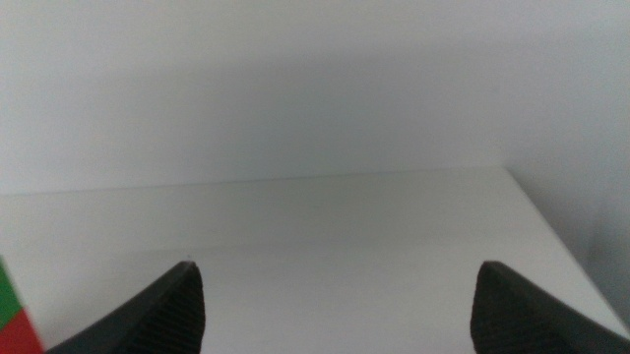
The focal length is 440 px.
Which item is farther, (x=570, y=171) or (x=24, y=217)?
(x=570, y=171)

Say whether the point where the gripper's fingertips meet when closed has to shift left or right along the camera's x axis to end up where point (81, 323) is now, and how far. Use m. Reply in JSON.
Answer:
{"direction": "left", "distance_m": 0.216}

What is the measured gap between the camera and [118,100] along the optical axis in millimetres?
613

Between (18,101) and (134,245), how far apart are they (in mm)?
297

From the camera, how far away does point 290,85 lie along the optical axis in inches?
23.38

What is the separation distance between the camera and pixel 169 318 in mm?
94

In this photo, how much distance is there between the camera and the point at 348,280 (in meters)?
0.43

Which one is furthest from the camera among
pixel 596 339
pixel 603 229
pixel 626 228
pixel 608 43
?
pixel 603 229

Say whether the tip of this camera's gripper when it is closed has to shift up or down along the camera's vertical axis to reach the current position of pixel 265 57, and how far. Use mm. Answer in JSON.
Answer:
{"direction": "up", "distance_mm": 185}

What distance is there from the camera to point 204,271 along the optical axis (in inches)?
18.13

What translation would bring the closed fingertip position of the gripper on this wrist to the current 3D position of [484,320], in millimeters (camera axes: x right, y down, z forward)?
(36, 4, -7)

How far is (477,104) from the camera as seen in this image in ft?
1.97

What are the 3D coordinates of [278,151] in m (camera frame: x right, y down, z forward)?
(-0.053, -0.035, 0.640)

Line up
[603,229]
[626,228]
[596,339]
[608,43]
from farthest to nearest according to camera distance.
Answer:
[603,229] → [626,228] → [608,43] → [596,339]

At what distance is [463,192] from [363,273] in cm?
20.9

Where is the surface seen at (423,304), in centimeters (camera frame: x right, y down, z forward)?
(9.7, 11.4, 39.7)

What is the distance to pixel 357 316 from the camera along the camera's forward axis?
0.39m

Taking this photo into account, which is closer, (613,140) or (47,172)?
(613,140)

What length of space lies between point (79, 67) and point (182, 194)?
0.21 metres

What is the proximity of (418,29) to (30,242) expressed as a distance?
53.5 centimetres

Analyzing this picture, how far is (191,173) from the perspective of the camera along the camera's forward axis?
65.9 cm

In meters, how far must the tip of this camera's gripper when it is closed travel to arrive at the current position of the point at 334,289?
0.31

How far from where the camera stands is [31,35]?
0.58 metres

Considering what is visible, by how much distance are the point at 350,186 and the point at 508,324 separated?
503mm

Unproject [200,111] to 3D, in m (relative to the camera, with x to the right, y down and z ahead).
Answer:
(-0.159, -0.089, 0.615)
